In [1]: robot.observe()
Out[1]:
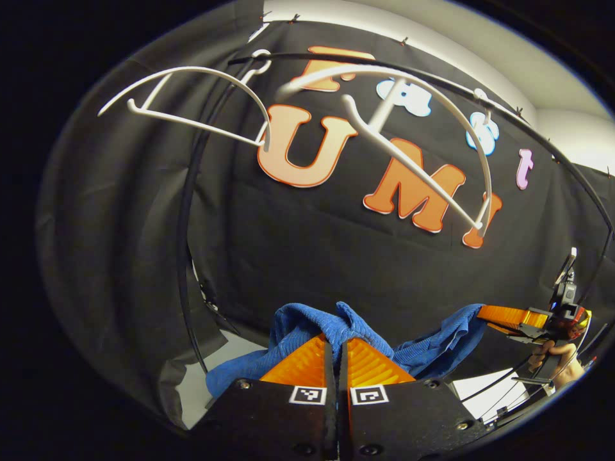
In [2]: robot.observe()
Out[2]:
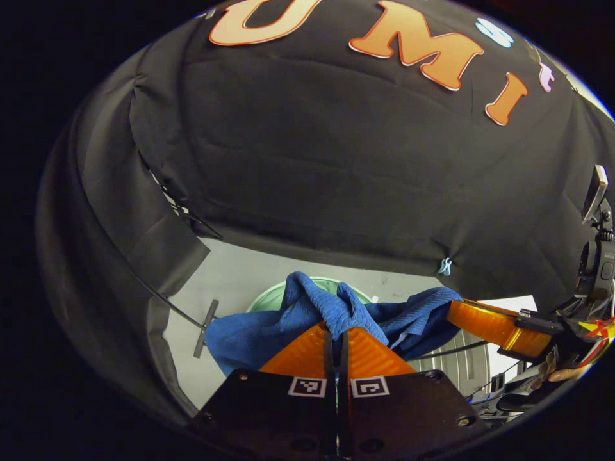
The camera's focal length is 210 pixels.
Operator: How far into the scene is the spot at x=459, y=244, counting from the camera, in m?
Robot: 0.752 m.
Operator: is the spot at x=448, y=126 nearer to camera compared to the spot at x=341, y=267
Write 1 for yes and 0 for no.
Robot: 1
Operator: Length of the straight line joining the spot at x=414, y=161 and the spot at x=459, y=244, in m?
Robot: 0.535 m.
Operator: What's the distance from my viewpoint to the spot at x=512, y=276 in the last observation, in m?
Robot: 0.643 m.
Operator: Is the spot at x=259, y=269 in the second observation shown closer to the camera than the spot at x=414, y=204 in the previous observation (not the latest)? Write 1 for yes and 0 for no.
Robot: 0
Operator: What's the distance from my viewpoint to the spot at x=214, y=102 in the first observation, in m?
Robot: 0.592 m.
